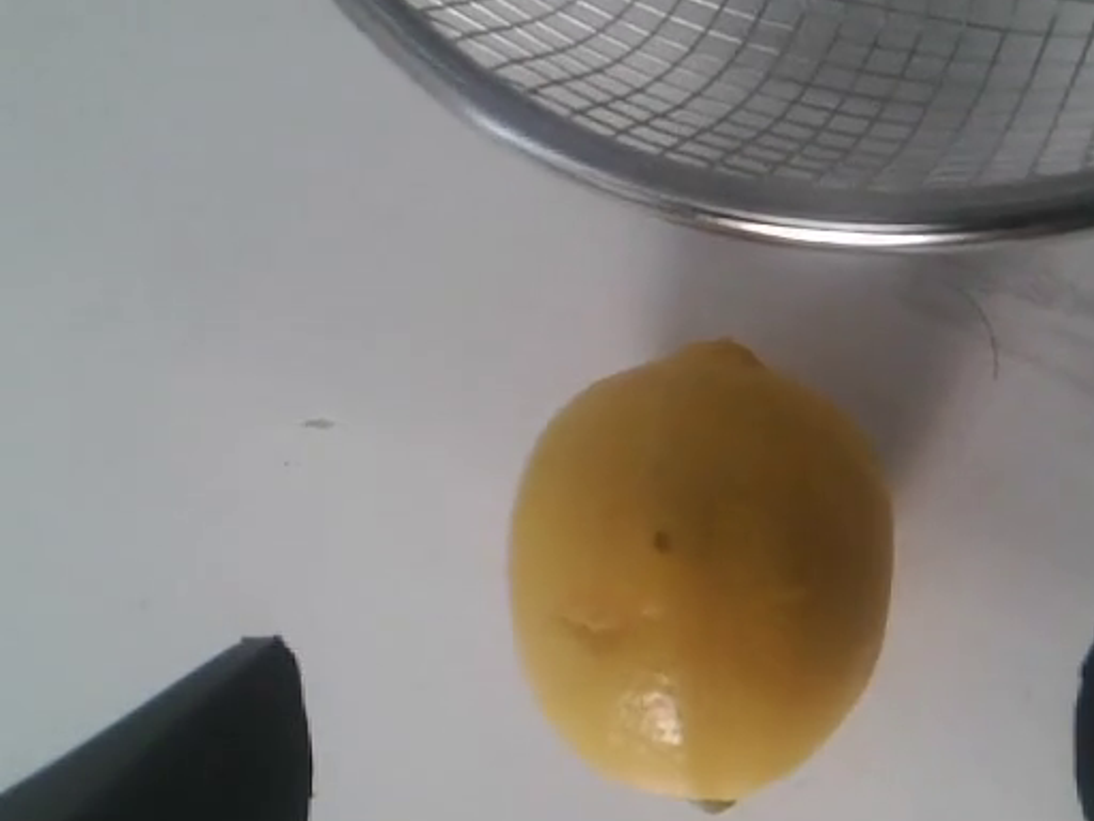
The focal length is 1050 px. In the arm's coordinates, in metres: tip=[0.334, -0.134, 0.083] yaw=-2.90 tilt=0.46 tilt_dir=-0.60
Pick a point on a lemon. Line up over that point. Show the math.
Lemon: pixel (701, 567)
Spot straight below the gripper: (731, 675)
Offset right in the image ≈ -0.004 m
Offset up in the image ≈ 0.013 m
Image right, in the arm's axes = (cos(yaw), sin(yaw)) = (cos(-2.90), sin(-2.90)) = (-0.971, -0.239)
Image up, in the arm's axes = (-sin(yaw), cos(yaw)) = (0.239, -0.971)
Move = offset right × image right + offset up × image up = -0.004 × (-0.971, -0.239) + 0.013 × (0.239, -0.971) = (0.007, -0.012) m
Target = tip + move = (0.334, -0.134) + (0.007, -0.012) = (0.341, -0.146) m
Distance to move = √(0.007² + (-0.012)²) = 0.014 m
Lined up already (within 0.02 m)? 0.014 < 0.02, so yes
